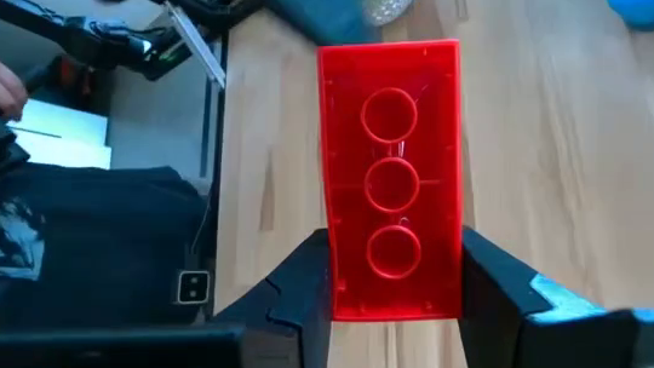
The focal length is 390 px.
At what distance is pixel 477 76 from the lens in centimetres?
35.0

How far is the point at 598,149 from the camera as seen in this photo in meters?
0.277

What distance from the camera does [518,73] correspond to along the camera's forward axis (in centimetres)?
32.5

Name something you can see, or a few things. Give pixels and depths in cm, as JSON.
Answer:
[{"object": "red brick", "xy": [390, 177], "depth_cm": 9.0}]

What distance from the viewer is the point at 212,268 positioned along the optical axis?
60.1 centimetres

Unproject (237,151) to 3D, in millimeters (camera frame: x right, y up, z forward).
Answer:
(-132, 48, 598)

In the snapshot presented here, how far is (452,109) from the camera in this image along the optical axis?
8.7cm

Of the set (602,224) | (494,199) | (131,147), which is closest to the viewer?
(602,224)

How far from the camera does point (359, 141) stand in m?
0.091

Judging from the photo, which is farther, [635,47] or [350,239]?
[635,47]

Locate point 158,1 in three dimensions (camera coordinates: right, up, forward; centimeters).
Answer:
(-25.4, 27.5, 60.0)

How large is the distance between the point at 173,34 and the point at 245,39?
0.247m

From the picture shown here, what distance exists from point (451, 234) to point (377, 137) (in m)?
0.028

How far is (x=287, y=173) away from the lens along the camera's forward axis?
0.511 m

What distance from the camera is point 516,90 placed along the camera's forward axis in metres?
0.324

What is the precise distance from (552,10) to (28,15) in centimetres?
85.1

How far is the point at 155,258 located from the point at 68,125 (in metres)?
2.776

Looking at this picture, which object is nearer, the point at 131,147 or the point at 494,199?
the point at 494,199
